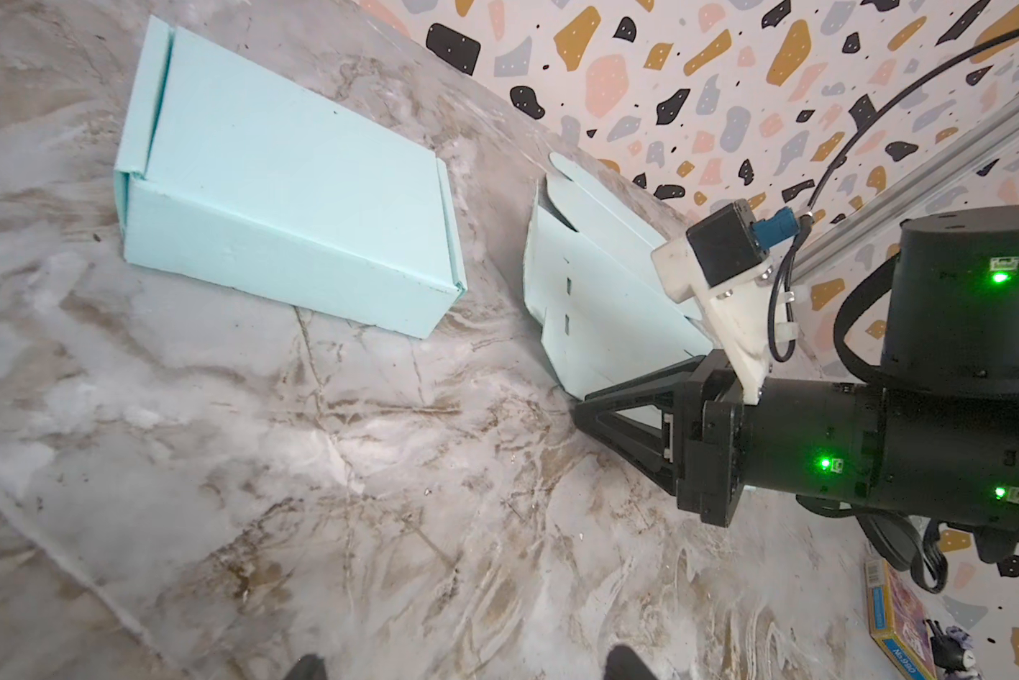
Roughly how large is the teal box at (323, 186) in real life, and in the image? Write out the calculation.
Real size ≈ 15.9 cm
Opposite edges: (122, 135), (455, 221)
Size in the image = √((455 − 122)² + (221 − 135)²) = 344 px
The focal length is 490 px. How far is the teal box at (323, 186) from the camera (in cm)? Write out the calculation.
Depth = focal length × real size ÷ size in the image = 490 × 15.9 ÷ 344 = 22.6 cm
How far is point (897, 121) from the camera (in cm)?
63.1
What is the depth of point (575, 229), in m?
0.40
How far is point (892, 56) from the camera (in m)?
0.56
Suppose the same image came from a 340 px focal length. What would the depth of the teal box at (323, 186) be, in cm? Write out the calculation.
Depth = focal length × real size ÷ size in the image = 340 × 15.9 ÷ 344 = 15.7 cm
